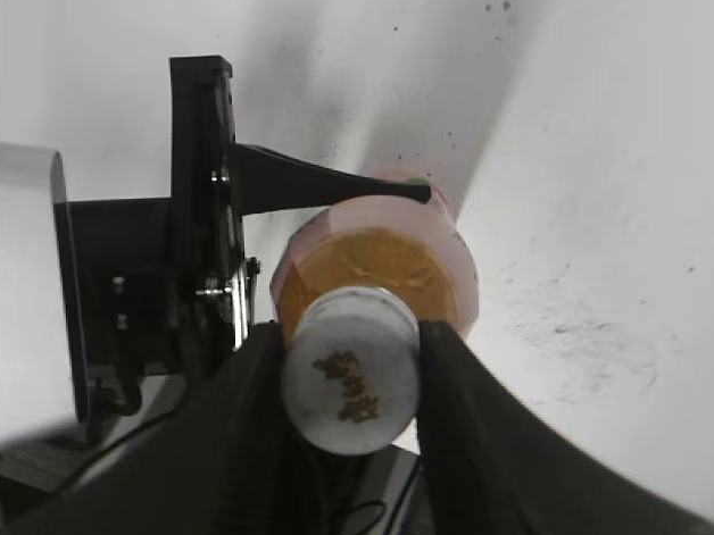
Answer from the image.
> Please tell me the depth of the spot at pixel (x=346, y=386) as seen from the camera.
11.4 centimeters
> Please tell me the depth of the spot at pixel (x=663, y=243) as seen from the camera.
30.9 centimeters
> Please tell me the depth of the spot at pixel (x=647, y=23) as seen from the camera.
28.2 centimeters
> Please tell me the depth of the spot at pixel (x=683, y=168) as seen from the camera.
29.7 centimeters
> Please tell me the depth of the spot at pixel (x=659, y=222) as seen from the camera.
30.6 centimeters
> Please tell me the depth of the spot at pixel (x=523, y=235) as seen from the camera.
31.8 centimeters
